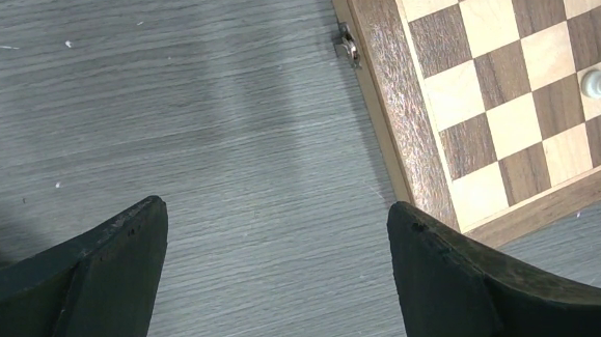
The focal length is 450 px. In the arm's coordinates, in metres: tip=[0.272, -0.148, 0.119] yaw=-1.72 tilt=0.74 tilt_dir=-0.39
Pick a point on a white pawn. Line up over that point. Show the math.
White pawn: at (596, 85)
Spot straight below the gripper: (239, 155)
Gap right in the picture: about 0.199 m
Gap up in the picture: about 0.039 m
Picture right, in the arm's axes = (cos(yaw), sin(yaw)) = (cos(-1.72), sin(-1.72)) = (-0.149, -0.989)
Picture up, in the arm's axes = (-sin(yaw), cos(yaw)) = (0.989, -0.149)
Move = gap right * picture right + gap up * picture up = 0.199 * (-0.149, -0.989) + 0.039 * (0.989, -0.149) = (0.009, -0.203) m
Target = tip + move = (0.272, -0.148) + (0.009, -0.203) = (0.281, -0.351) m
Length of the move = sqrt(0.009^2 + (-0.203)^2) = 0.203 m
Already lined up (within 0.02 m)? 0.203 >= 0.02, so no
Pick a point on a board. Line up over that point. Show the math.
Board: at (508, 149)
Spot straight below the gripper: (239, 155)
Gap right in the picture: about 0.150 m
Gap up in the picture: about 0.003 m
Picture right, in the arm's axes = (cos(yaw), sin(yaw)) = (cos(-1.72), sin(-1.72)) = (-0.149, -0.989)
Picture up, in the arm's axes = (-sin(yaw), cos(yaw)) = (0.989, -0.149)
Move = gap right * picture right + gap up * picture up = 0.150 * (-0.149, -0.989) + 0.003 * (0.989, -0.149) = (-0.019, -0.149) m
Target = tip + move = (0.272, -0.148) + (-0.019, -0.149) = (0.253, -0.297) m
Length of the move = sqrt((-0.019)^2 + (-0.149)^2) = 0.150 m
Already lined up (within 0.02 m)? 0.150 >= 0.02, so no
